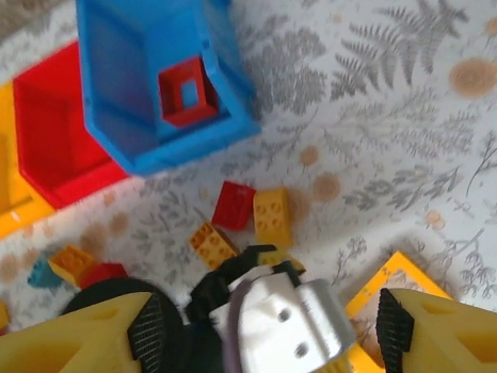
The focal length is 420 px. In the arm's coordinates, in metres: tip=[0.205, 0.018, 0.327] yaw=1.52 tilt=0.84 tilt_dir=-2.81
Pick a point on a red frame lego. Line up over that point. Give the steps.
Red frame lego: at (189, 70)
Going straight down, the gripper lands at: (403, 292)
Offset right in the image ≈ -0.215 m
Offset up in the image ≈ 0.257 m
Image right, in the arm's axes = (cos(yaw), sin(yaw)) = (cos(1.52), sin(1.52)) = (0.051, 0.999)
Image up, in the arm's axes = (-sin(yaw), cos(yaw)) = (-0.999, 0.051)
Move = offset right × image right + offset up × image up = -0.215 × (0.051, 0.999) + 0.257 × (-0.999, 0.051) = (-0.268, -0.202) m
Target = tip + move = (0.205, 0.018) + (-0.268, -0.202) = (-0.063, -0.184) m
Length of the move = √((-0.268)² + (-0.202)²) = 0.336 m
Already lined up (within 0.02 m)? 0.336 ≥ 0.02, so no
